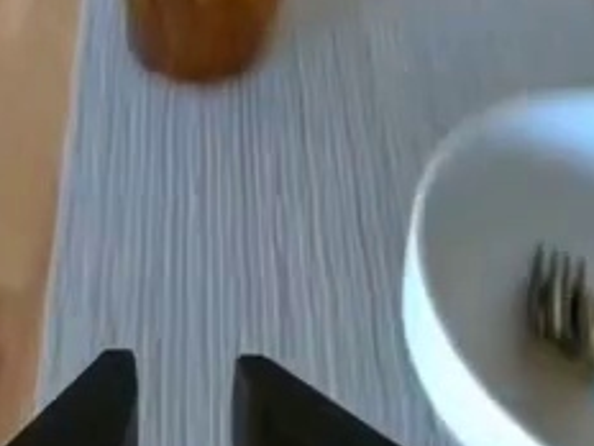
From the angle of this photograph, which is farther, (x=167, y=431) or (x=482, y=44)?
(x=482, y=44)

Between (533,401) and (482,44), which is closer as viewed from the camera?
(533,401)

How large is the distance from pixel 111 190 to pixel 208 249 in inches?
2.02

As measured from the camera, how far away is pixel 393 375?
0.33 m

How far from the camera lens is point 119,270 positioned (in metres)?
0.33

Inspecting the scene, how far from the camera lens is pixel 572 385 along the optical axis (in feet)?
1.09

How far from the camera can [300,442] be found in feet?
0.26

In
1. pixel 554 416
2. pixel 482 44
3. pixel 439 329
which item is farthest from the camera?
pixel 482 44

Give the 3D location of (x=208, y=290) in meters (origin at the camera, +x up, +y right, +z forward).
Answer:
(-0.028, -0.037, 0.336)

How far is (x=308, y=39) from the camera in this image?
1.437 ft

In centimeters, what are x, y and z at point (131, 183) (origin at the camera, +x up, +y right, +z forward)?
(1.8, -7.3, 36.1)

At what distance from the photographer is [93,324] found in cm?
31.6

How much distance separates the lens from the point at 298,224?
0.36m

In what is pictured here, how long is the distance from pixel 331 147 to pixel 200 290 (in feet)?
0.33

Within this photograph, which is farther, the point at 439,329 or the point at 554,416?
the point at 554,416

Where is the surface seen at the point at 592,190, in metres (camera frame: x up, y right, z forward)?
(0.011, 0.107, 0.338)

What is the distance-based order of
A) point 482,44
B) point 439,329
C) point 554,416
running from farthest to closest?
point 482,44
point 554,416
point 439,329

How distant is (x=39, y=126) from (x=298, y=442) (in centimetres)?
31.9

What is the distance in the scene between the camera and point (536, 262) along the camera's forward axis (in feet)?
1.10

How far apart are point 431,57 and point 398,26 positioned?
0.085 feet

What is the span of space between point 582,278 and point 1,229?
0.23m

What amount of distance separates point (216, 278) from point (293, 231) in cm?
4.2

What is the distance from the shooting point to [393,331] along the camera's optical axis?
342 millimetres
